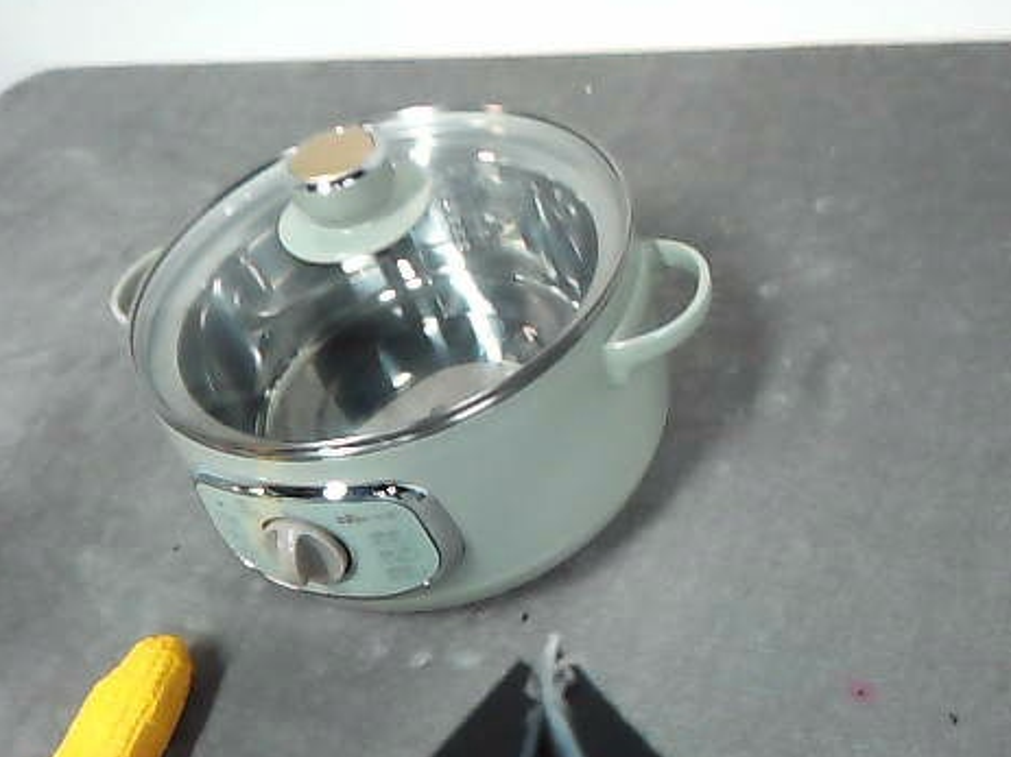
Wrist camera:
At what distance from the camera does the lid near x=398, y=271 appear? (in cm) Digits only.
52.8
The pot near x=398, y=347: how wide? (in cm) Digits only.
22.0
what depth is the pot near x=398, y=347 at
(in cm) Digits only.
56.1
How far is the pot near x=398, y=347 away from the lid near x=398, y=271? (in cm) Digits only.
4.9
